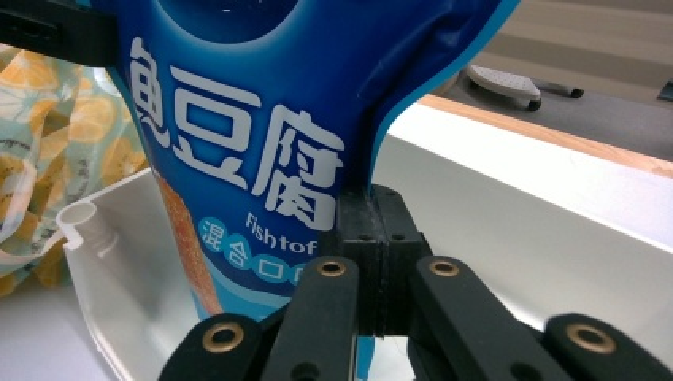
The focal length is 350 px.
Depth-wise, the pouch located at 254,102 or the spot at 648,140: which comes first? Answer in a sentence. The pouch located at 254,102 sits closer.
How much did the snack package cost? Can't tell from the photo.
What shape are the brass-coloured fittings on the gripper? They are round rings with a hole in the middle.
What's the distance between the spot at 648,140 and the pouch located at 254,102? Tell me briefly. approx 2.025 m
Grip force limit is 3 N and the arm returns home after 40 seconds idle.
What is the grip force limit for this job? 3 N
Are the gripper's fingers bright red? No, the gripper's fingers are black.
